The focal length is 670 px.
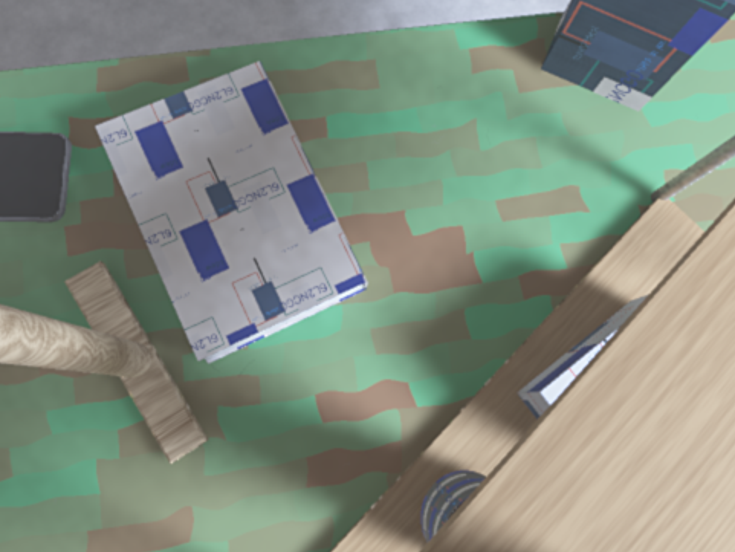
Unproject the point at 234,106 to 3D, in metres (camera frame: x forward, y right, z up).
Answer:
(0.532, -0.103, 0.132)

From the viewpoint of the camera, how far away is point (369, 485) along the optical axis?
515 millimetres

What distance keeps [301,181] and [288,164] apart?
0.017 meters

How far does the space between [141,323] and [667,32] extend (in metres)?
0.448

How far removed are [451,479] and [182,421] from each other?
0.662ft

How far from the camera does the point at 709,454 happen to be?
289 mm

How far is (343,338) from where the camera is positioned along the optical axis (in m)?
0.535

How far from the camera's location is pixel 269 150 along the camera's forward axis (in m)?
0.526

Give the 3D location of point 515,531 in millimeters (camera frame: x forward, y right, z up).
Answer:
(282, 62, -108)

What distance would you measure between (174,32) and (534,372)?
122.3 cm

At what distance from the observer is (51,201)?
542mm

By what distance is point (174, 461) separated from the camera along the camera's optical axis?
1.674ft

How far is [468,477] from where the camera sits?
0.457 meters

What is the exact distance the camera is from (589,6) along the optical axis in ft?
1.576

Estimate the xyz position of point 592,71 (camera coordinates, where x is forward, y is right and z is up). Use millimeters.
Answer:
(551, 188, 172)

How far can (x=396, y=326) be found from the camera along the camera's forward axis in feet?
1.765
